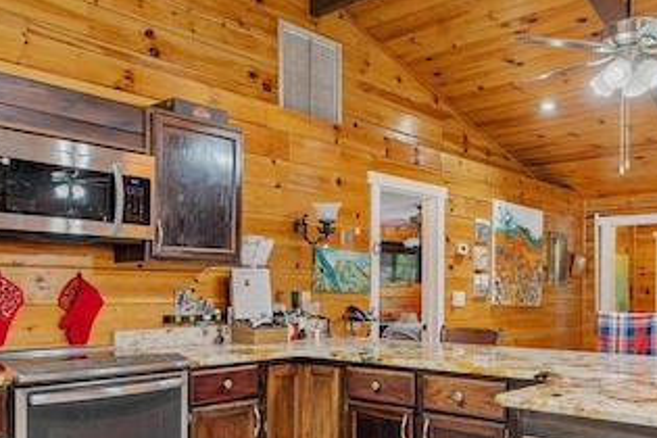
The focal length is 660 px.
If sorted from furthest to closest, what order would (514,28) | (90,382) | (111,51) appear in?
(514,28)
(111,51)
(90,382)

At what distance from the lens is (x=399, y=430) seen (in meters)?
3.04

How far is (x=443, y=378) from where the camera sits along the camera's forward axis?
9.51ft

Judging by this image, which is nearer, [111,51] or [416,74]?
[111,51]

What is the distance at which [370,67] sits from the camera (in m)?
5.58

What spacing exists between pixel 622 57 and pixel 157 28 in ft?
8.43

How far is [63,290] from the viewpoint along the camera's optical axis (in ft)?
10.9

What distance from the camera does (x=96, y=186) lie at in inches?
126

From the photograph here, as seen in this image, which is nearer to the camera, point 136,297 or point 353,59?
point 136,297

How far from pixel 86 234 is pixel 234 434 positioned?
1.21m

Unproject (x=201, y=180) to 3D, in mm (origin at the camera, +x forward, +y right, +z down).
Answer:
(3668, -702, -197)

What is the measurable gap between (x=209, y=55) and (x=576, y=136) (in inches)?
161

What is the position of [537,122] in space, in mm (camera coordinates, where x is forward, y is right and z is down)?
(6562, 2011, -900)

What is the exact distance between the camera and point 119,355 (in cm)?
331

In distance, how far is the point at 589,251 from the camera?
27.1ft

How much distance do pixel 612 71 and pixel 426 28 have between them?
7.07ft

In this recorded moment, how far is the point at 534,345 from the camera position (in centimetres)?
717

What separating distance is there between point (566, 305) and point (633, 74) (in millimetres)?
4803

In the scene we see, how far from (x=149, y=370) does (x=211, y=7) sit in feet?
8.22

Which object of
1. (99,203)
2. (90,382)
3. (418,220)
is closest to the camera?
(90,382)

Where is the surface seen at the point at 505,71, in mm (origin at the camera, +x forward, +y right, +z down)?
(5855, 1511, -1220)

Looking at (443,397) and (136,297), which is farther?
(136,297)

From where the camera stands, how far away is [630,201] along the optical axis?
26.3 ft
